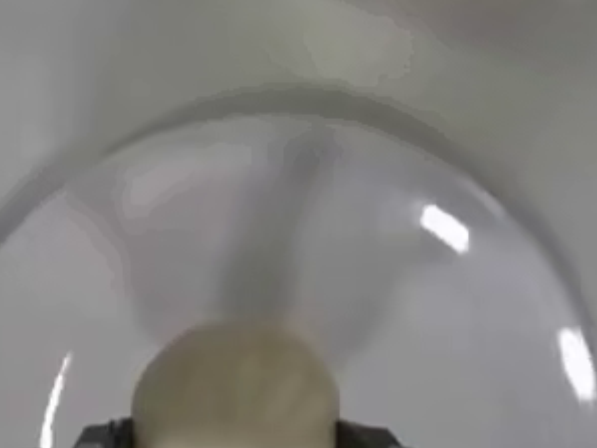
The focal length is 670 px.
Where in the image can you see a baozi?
[232, 404]

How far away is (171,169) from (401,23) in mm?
141

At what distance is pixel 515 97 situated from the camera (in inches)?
14.25

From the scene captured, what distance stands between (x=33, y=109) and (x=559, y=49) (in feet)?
0.872

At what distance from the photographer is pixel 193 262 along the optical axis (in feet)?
1.004

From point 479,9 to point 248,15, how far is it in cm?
11.8

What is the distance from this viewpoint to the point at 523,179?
359 millimetres

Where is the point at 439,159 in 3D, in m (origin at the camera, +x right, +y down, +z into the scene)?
(0.063, -0.029, 0.324)

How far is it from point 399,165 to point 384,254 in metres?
0.042

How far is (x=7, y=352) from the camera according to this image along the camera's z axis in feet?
0.892

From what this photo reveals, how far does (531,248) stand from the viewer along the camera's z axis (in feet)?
1.090

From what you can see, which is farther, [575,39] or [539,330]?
[575,39]

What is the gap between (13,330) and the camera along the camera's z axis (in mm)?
273

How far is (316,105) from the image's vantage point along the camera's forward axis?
13.22 inches

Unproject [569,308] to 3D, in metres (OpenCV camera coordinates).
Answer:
(0.128, 0.041, 0.337)

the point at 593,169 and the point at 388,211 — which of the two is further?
the point at 593,169

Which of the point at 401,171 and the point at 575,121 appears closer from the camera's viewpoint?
the point at 401,171

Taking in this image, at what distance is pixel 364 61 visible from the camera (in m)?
0.344
